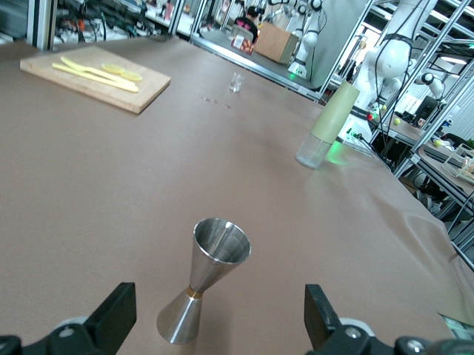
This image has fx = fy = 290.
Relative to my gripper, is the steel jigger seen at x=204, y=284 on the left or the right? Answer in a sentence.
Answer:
With the gripper as reference, the steel jigger seen at x=204, y=284 sits to the left.
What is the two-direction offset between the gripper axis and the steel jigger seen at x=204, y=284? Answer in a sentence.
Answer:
In gripper coordinates, pointing the fingers straight at the steel jigger seen at x=204, y=284 calls for a shift of 19 mm left and 30 mm down.
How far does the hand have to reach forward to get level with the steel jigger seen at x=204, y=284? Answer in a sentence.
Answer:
Measured along the approach axis, the fingertips are short of the steel jigger seen at x=204, y=284 by 70 mm.
